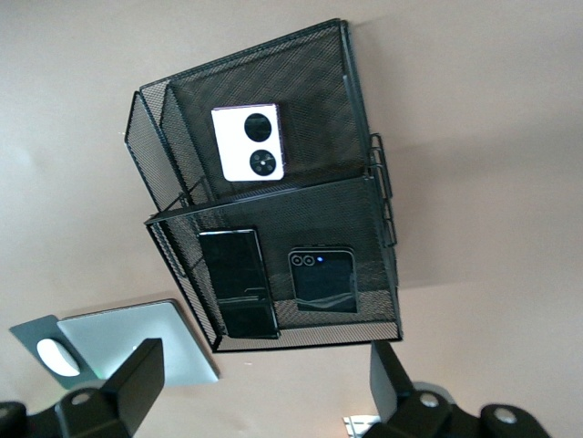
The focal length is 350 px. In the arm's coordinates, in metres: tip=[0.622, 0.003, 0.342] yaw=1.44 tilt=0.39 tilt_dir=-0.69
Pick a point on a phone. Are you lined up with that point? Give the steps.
Phone: pixel (231, 251)
Where the gripper would land: (326, 186)
Offset right in the image ~ -0.106 m
Offset up in the image ~ -0.082 m
Image right, in the arm's axes = (cos(yaw), sin(yaw)) = (cos(1.44), sin(1.44)) = (0.130, 0.991)
Image up, in the arm's axes = (-sin(yaw), cos(yaw)) = (-0.991, 0.130)
Move = offset right * image right + offset up * image up = -0.106 * (0.130, 0.991) + (-0.082) * (-0.991, 0.130) = (0.067, -0.116) m
New position = tip + move = (0.622, 0.003) + (0.067, -0.116) = (0.689, -0.113) m
Distance to move = sqrt(0.067**2 + (-0.116)**2) = 0.134 m
Lined up (within 0.02 m)? 0.134 >= 0.02, so no
